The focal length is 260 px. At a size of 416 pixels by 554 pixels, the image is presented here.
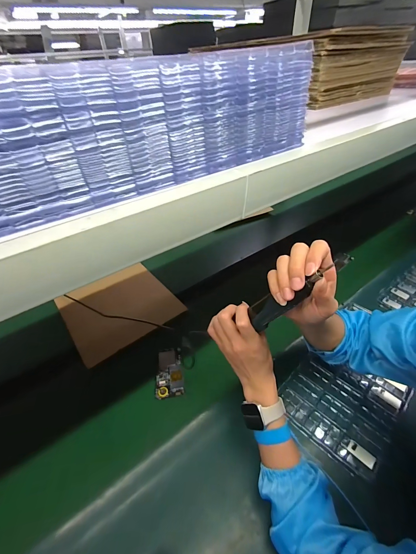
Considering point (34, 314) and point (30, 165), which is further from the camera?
point (34, 314)

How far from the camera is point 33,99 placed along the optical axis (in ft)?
0.576

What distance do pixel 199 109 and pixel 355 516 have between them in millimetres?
580

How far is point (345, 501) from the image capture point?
0.392m

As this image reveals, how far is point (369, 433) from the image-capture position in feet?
1.637

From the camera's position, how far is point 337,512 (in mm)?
380

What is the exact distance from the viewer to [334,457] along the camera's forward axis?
18.54 inches

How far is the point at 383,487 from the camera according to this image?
43.3 cm

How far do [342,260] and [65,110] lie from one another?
0.904 metres

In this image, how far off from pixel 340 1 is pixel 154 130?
193.8 centimetres

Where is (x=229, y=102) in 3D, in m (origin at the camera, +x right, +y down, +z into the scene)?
(0.021, -0.177, 0.261)

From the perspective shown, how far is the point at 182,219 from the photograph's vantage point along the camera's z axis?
10.13 inches

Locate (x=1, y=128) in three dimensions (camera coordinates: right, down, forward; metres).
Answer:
(-0.139, -0.100, 0.174)

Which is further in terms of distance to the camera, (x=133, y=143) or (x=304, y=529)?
(x=304, y=529)

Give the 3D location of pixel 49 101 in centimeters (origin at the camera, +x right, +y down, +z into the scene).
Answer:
(-11.0, -12.2, 18.0)

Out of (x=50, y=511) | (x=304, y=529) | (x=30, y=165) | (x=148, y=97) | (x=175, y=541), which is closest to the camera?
(x=30, y=165)

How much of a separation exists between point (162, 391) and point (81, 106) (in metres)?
0.541

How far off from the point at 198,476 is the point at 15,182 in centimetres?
53.3

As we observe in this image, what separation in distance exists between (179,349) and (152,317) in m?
0.275

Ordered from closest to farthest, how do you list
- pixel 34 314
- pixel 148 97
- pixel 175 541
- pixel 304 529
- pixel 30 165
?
pixel 30 165 → pixel 148 97 → pixel 304 529 → pixel 175 541 → pixel 34 314

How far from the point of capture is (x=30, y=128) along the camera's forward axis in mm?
182

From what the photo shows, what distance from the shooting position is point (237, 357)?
39.0cm

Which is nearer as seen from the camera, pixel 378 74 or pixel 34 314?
pixel 378 74
